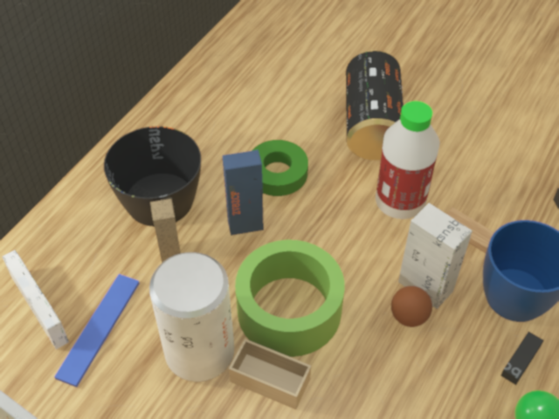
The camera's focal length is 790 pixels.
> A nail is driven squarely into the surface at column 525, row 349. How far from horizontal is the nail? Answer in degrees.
90
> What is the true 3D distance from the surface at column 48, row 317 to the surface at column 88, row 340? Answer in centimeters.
5
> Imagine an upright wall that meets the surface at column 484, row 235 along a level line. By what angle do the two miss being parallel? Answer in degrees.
90
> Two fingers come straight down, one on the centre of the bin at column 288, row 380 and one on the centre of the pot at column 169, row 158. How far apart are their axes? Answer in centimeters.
25
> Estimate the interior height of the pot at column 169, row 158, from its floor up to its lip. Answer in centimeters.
6
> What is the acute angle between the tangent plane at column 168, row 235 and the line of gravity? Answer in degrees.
0
